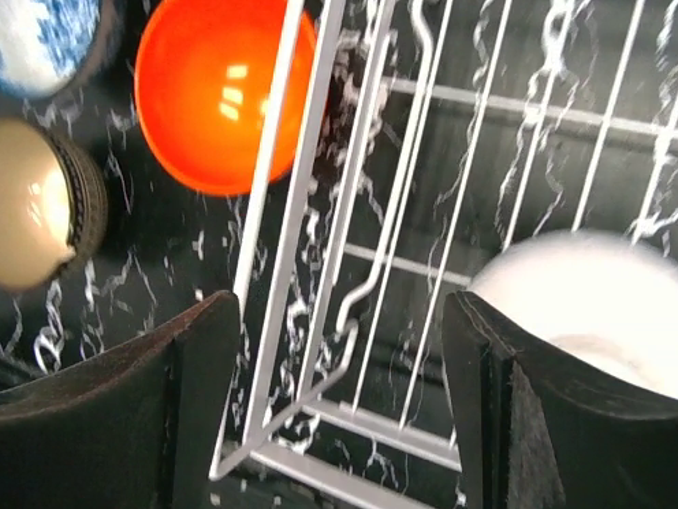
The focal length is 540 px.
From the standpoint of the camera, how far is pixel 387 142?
1.003 ft

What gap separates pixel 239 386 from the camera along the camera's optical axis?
1.205ft

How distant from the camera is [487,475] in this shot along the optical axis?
10.7cm

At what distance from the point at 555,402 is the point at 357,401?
27.4 centimetres

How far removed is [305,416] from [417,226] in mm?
144

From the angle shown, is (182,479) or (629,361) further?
(629,361)

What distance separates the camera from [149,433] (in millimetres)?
92

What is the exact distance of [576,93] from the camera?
264 millimetres

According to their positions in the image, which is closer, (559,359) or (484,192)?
(559,359)

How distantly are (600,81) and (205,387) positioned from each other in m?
0.241

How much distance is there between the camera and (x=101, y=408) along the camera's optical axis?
3.01 inches

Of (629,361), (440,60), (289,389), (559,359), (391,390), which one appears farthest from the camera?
(289,389)

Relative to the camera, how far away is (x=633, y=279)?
0.623 ft

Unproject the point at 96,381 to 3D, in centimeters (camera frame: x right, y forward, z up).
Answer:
(-3.8, 8.7, -2.0)

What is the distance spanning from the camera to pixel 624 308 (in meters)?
0.188

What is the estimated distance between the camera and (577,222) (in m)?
0.271

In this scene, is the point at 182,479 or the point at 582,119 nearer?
the point at 182,479

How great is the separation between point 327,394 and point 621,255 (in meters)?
0.204

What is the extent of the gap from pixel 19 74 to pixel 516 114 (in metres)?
0.313

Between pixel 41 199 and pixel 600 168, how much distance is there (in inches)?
14.70

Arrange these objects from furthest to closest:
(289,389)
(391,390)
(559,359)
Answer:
(289,389), (391,390), (559,359)

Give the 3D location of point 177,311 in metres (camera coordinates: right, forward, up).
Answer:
(-0.111, 0.379, -0.039)

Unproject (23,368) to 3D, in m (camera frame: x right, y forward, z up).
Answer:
(-0.253, 0.446, -0.091)
